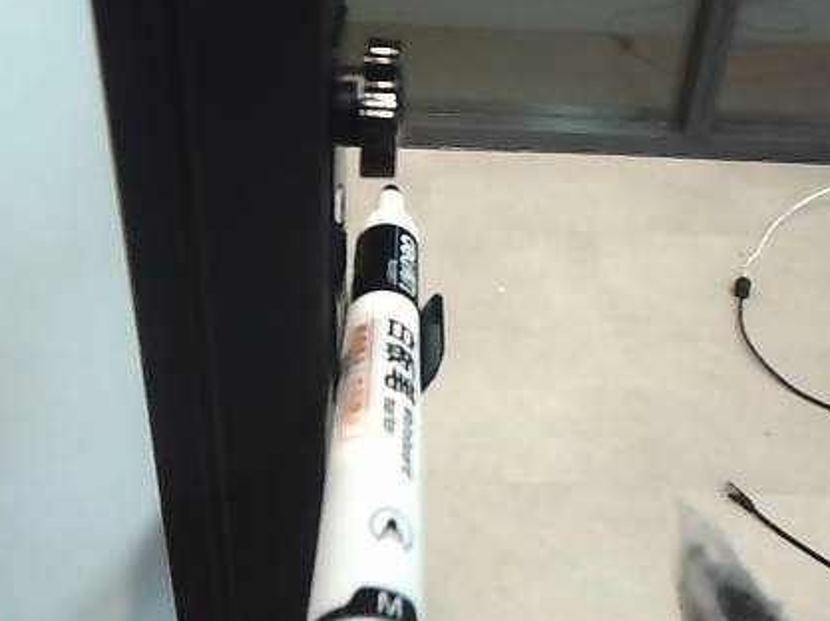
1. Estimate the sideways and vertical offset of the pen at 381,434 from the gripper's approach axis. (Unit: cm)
Right: 0.4 cm, down: 2.4 cm
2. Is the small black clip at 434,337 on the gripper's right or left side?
Right
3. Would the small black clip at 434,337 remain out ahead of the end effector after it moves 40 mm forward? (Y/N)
Y
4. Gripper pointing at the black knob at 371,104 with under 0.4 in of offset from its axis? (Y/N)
N
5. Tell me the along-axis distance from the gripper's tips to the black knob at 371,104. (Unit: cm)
6.6 cm
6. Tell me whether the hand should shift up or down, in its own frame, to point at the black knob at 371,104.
Up
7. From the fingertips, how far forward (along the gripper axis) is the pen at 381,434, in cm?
4.2 cm
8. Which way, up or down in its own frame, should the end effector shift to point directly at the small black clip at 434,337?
Down
